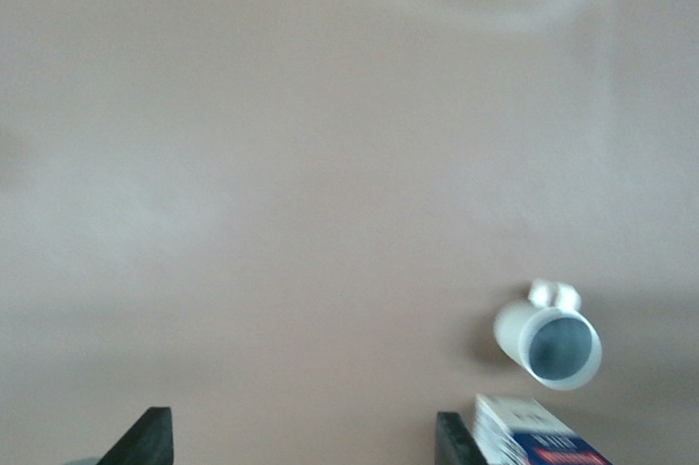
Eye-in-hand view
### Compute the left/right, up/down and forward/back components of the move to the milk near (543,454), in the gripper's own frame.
It's 210 mm to the right, 138 mm down and 248 mm forward in the gripper's frame.

